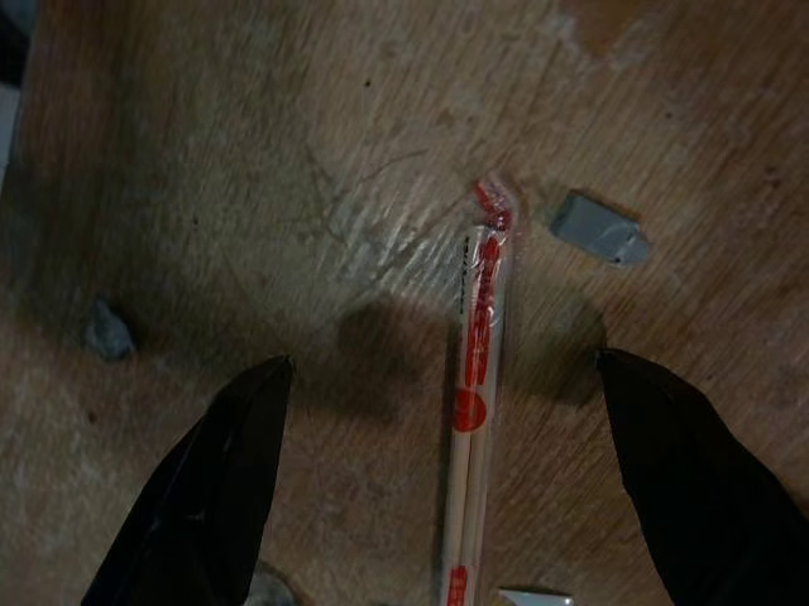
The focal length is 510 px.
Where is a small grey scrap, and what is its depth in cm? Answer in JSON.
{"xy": [597, 227], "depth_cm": 10.2}
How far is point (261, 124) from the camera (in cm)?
10.6
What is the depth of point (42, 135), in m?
0.115
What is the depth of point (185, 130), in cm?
10.9
